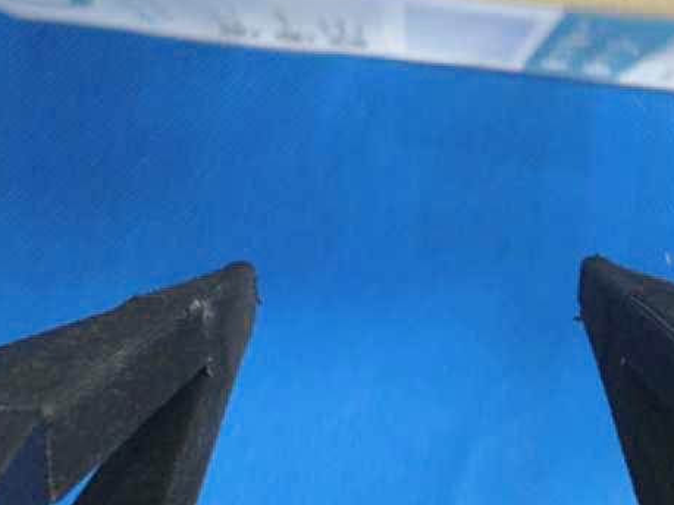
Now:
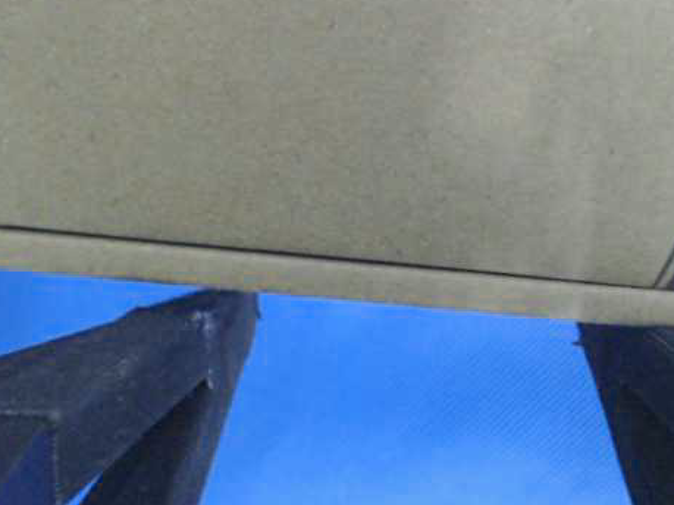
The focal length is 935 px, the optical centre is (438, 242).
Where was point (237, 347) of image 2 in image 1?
on the gripper
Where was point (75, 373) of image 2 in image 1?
on the gripper
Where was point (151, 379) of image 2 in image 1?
on the gripper
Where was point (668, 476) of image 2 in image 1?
on the gripper
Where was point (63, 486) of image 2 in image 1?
on the gripper
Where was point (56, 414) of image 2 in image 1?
on the gripper
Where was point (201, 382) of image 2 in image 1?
on the gripper
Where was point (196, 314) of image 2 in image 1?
on the gripper
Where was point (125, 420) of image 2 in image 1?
on the gripper
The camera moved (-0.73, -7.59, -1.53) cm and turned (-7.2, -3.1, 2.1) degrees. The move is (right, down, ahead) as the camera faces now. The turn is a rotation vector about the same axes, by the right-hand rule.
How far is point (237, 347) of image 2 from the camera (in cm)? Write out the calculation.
Same point in image 1: it moves with the camera, so can't triangulate
Depth ≈ 15.3 cm
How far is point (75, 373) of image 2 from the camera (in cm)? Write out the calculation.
Same point in image 1: it moves with the camera, so can't triangulate
Depth ≈ 10.7 cm
